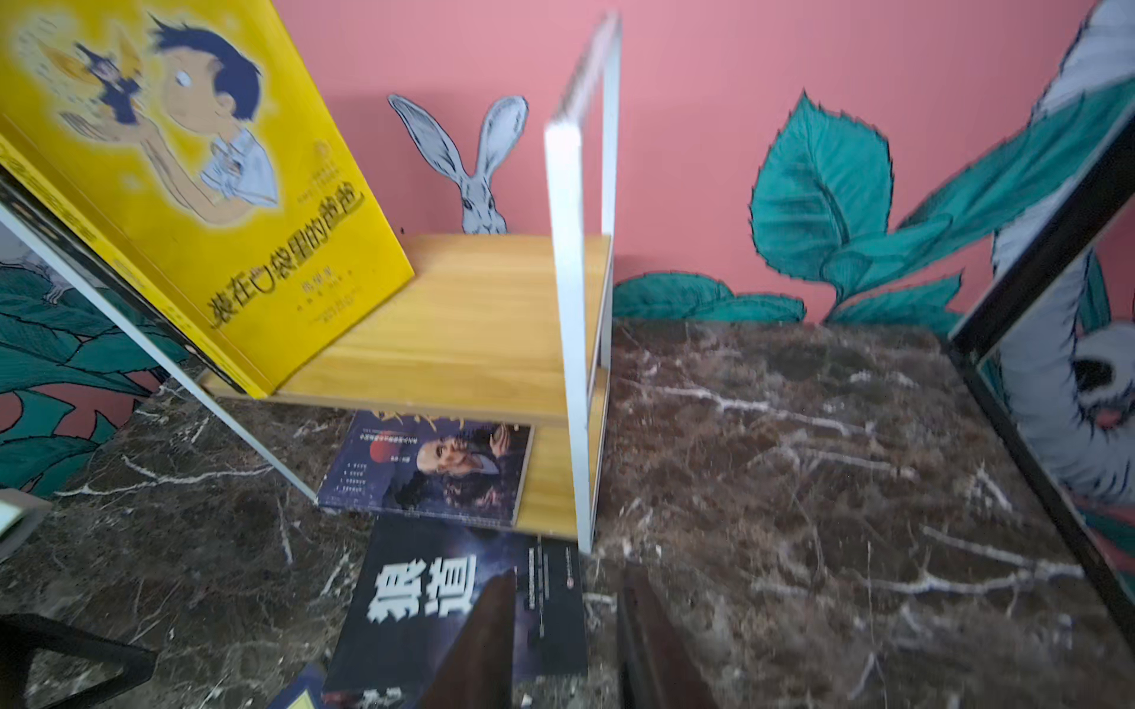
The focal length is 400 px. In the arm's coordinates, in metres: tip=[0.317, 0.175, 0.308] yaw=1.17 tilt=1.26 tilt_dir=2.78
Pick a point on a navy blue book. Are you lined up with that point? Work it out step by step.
Navy blue book: pixel (423, 466)
Going straight down, the gripper lands: below the picture
Error right in the picture: about -0.171 m
Error up in the picture: about 0.197 m
Picture right, in the arm's axes = (cos(yaw), sin(yaw)) = (cos(1.17), sin(1.17)) = (0.390, 0.921)
Picture up, in the arm's axes = (-sin(yaw), cos(yaw)) = (-0.921, 0.390)
Move = error right * picture right + error up * picture up = -0.171 * (0.390, 0.921) + 0.197 * (-0.921, 0.390) = (-0.248, -0.081) m
Target = tip + move = (0.317, 0.175) + (-0.248, -0.081) = (0.069, 0.094) m
Distance to move = sqrt((-0.248)^2 + (-0.081)^2) = 0.261 m
Lined up (within 0.02 m)? 0.261 >= 0.02, so no
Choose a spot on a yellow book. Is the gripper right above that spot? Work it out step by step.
Yellow book: pixel (171, 136)
Going straight down, the gripper lands: below the picture
Error right in the picture: about -0.203 m
Error up in the picture: about 0.206 m
Picture right, in the arm's axes = (cos(yaw), sin(yaw)) = (cos(1.17), sin(1.17)) = (0.390, 0.921)
Picture up, in the arm's axes = (-sin(yaw), cos(yaw)) = (-0.921, 0.390)
Move = error right * picture right + error up * picture up = -0.203 * (0.390, 0.921) + 0.206 * (-0.921, 0.390) = (-0.269, -0.107) m
Target = tip + move = (0.317, 0.175) + (-0.269, -0.107) = (0.048, 0.068) m
Distance to move = sqrt((-0.269)^2 + (-0.107)^2) = 0.289 m
Lined up (within 0.02 m)? 0.289 >= 0.02, so no
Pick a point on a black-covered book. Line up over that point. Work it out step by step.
Black-covered book: pixel (431, 562)
Going straight down, the gripper lands: below the picture
Error right in the picture: about -0.159 m
Error up in the picture: about 0.118 m
Picture right, in the arm's axes = (cos(yaw), sin(yaw)) = (cos(1.17), sin(1.17)) = (0.390, 0.921)
Picture up, in the arm's axes = (-sin(yaw), cos(yaw)) = (-0.921, 0.390)
Move = error right * picture right + error up * picture up = -0.159 * (0.390, 0.921) + 0.118 * (-0.921, 0.390) = (-0.171, -0.100) m
Target = tip + move = (0.317, 0.175) + (-0.171, -0.100) = (0.146, 0.075) m
Distance to move = sqrt((-0.171)^2 + (-0.100)^2) = 0.198 m
Lined up before the move (within 0.02 m)? 0.198 >= 0.02, so no
